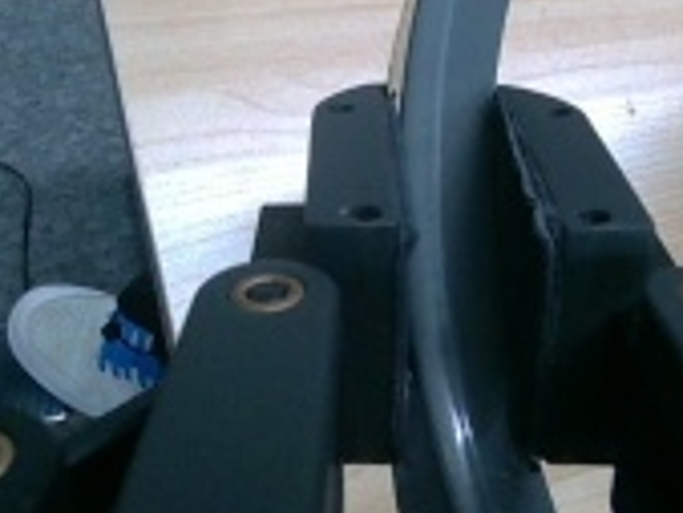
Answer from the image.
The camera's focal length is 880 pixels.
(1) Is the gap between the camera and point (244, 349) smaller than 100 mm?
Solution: yes
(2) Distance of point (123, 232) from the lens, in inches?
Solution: 35.1
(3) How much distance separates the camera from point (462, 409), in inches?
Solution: 3.5
